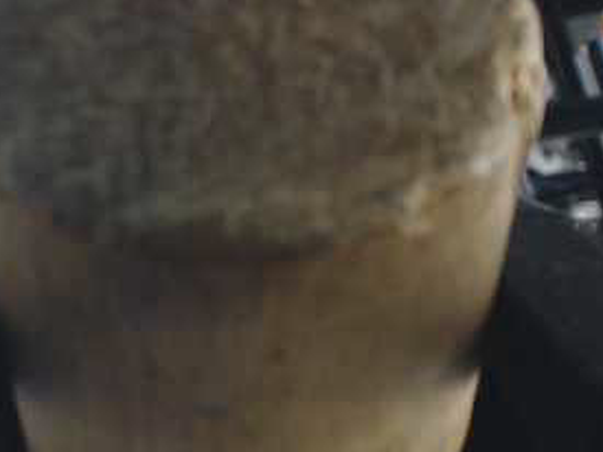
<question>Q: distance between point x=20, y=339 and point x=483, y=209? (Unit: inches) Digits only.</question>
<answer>1.3</answer>
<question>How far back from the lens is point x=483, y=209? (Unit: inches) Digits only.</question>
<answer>3.6</answer>
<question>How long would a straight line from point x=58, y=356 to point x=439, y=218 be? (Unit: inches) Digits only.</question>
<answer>1.1</answer>
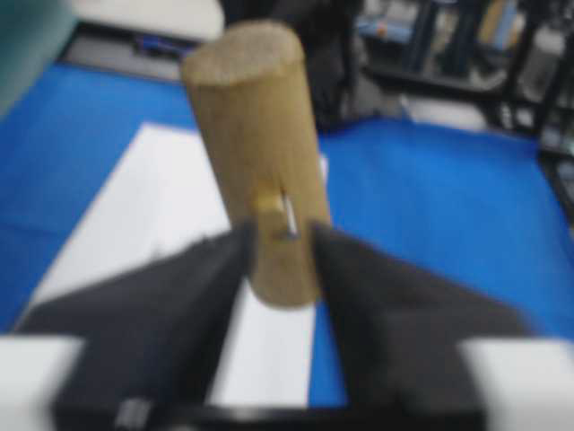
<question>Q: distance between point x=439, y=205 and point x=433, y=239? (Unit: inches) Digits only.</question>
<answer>2.7</answer>
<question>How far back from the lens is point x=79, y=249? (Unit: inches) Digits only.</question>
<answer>20.2</answer>
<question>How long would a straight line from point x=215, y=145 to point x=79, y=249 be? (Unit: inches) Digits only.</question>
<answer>13.9</answer>
